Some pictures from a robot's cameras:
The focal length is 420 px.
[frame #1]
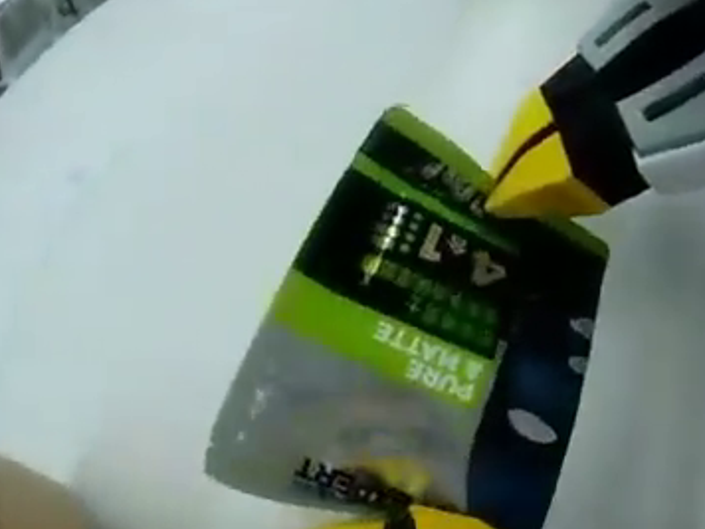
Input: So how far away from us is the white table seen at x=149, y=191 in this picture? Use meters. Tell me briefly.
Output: About 0.241 meters.
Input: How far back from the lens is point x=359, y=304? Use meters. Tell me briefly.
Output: It's roughly 0.134 meters from the lens.
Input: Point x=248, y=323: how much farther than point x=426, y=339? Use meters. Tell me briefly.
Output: Just about 0.044 meters.
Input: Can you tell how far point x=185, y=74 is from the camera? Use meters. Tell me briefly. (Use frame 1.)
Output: It's roughly 0.317 meters from the lens.
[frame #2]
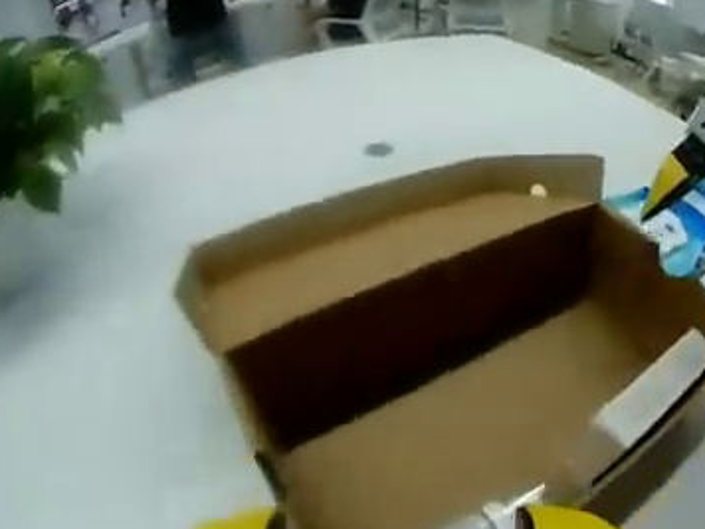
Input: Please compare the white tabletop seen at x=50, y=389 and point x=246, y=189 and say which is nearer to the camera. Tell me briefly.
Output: The white tabletop seen at x=50, y=389, it seems.
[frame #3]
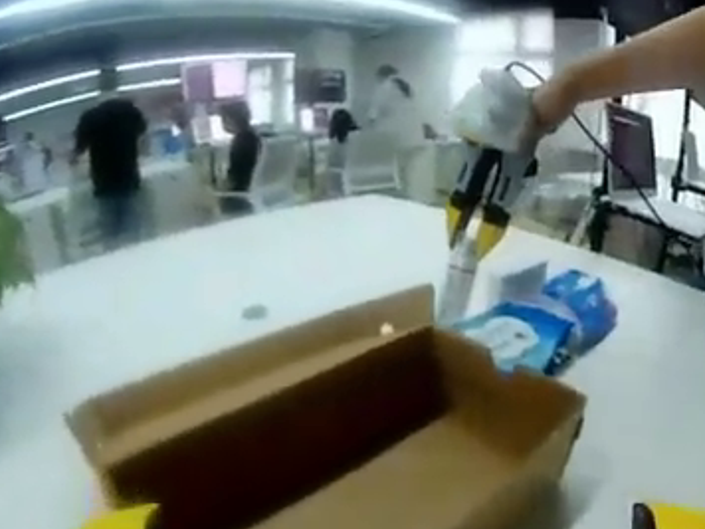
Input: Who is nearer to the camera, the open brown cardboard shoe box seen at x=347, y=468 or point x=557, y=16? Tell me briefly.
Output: The open brown cardboard shoe box seen at x=347, y=468 is the nearer one.
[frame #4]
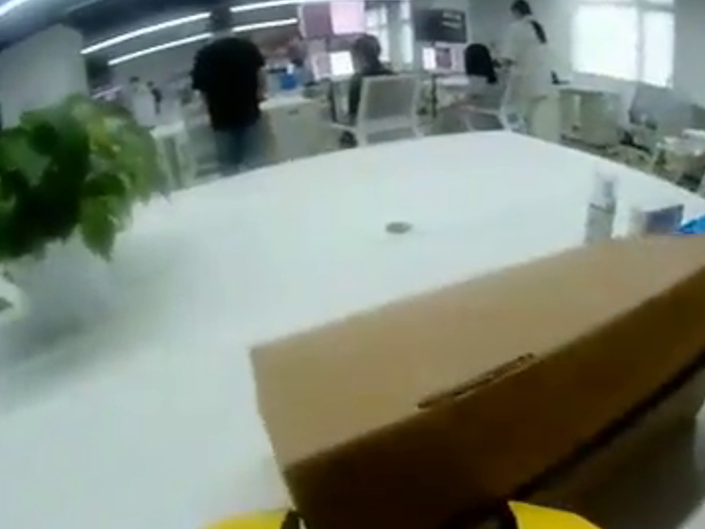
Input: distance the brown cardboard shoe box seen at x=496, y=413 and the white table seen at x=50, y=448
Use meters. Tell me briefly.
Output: That's roughly 0.397 meters.
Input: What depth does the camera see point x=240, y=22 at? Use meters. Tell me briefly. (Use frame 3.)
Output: Depth: 3.608 meters.
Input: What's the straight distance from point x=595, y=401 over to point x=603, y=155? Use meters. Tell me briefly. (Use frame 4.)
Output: Straight line: 4.688 meters.
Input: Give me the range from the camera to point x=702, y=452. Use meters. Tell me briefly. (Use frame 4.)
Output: Approximately 0.203 meters.
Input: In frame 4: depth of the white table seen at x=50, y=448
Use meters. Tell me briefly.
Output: Roughly 0.289 meters.
